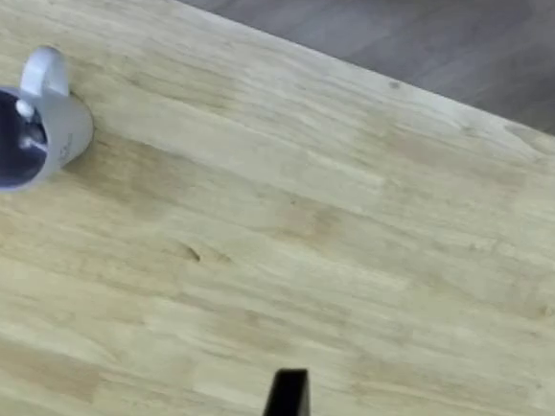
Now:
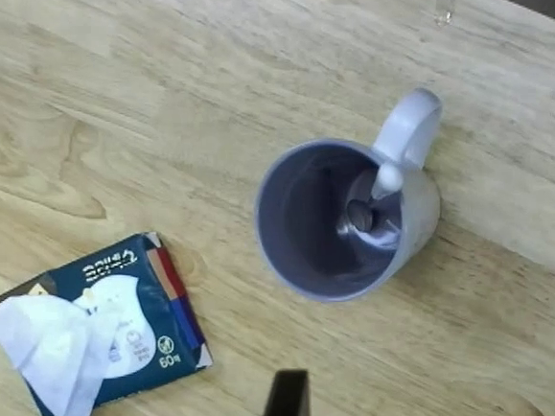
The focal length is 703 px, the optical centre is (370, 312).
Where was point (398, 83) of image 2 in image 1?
[42, 35]
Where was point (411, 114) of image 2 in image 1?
[40, 64]
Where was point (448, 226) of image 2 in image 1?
[101, 133]
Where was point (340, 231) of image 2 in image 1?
[22, 145]
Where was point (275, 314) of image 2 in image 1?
out of view
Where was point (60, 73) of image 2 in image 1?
out of view
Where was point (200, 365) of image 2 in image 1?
out of view
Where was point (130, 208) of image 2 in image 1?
out of view
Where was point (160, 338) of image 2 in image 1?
out of view
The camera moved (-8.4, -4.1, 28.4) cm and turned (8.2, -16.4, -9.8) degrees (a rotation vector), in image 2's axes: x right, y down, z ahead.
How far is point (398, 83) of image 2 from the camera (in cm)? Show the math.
In image 1: (42, 35)
Lens distortion: small
Corrected for the turn = (42, 35) rotated by (-8.2, 16.4, 9.8) degrees = (308, 133)
Disparity in x = 308 − 398 = -90 px
Pixels from centre = 308 − 370 = -62 px
Depth = (focal length × move right − pixels from centre × move ahead) ÷ disparity = (703 × (-8.4) − (-62) × 28.4) ÷ (-90) = (-5905.2 − (-1760.8)) ÷ (-90) = -4144.4 ÷ (-90) = 46.0 cm
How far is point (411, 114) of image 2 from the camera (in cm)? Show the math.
In image 1: (40, 64)
Lens distortion: small
Corrected for the turn = (40, 64) rotated by (-8.2, 16.4, 9.8) degrees = (302, 157)
Disparity in x = 302 − 411 = -109 px
Pixels from centre = 302 − 370 = -68 px
Depth = (focal length × move right − pixels from centre × move ahead) ÷ disparity = (703 × (-8.4) − (-68) × 28.4) ÷ (-109) = (-5905.2 − (-1931.2)) ÷ (-109) = -3974 ÷ (-109) = 36.5 cm
